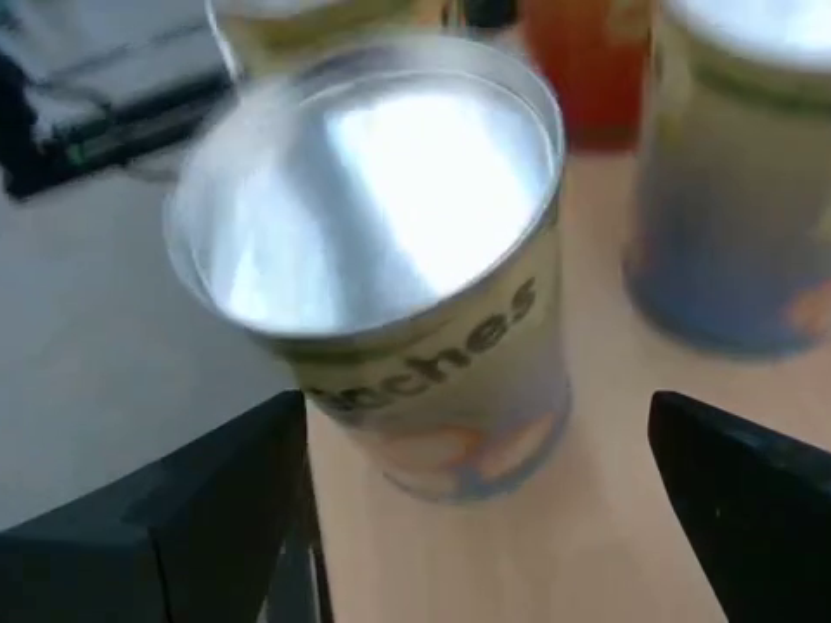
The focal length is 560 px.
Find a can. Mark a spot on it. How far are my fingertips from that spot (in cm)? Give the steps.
Where the fingertips would meet: at (489, 409), depth ≈ 10.9 cm
Can: at (362, 208), depth ≈ 9.3 cm
Ahead = object depth - fingertip depth = 9.3 - 10.9 = -1.6 cm
Right of the fingertips ≈ -2.3 cm
Down from the fingertips ≈ -3.6 cm
Straight-line distance = √(ahead² + right² + down²) = √((-1.6)² + (-2.3)² + (-3.6)²) = 4.6 cm
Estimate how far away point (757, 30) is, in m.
0.091
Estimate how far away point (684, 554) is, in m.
0.138
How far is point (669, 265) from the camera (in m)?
0.144
